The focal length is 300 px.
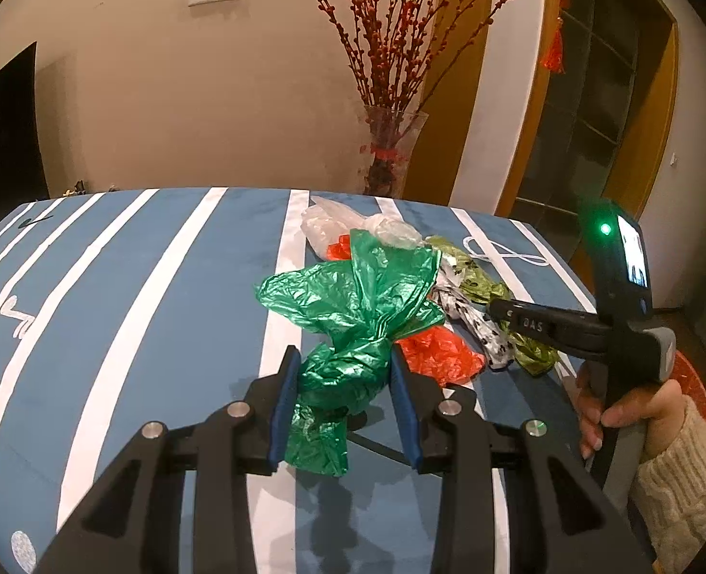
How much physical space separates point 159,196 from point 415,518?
0.505 meters

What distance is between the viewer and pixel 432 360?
8.09 inches

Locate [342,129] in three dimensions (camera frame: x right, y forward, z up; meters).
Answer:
(-0.027, 0.742, 0.441)

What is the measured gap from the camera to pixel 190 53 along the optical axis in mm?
520

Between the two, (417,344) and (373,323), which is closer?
(373,323)

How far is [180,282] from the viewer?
245 mm

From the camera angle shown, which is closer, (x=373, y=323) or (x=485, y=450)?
(x=485, y=450)

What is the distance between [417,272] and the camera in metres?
0.138

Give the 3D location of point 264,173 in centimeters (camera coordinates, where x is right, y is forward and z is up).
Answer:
(-26.1, 79.9, 33.8)

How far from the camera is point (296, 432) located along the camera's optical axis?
112mm

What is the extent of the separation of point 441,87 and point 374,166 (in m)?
0.406

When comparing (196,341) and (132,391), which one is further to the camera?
(196,341)

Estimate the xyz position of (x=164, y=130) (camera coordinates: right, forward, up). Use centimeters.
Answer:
(-55.9, 65.4, 46.7)

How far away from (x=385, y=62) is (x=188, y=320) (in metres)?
0.441

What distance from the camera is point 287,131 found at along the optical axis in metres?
0.727

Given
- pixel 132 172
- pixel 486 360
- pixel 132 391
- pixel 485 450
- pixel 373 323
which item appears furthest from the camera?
pixel 132 172

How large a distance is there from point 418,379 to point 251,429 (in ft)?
0.181

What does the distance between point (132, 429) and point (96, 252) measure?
0.250m

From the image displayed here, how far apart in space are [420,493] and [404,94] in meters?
0.528

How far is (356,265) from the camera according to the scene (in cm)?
13.7

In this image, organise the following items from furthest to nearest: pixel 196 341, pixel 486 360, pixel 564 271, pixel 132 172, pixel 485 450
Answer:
pixel 132 172, pixel 564 271, pixel 486 360, pixel 196 341, pixel 485 450

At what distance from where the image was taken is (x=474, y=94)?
0.657 m

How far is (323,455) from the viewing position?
109 millimetres
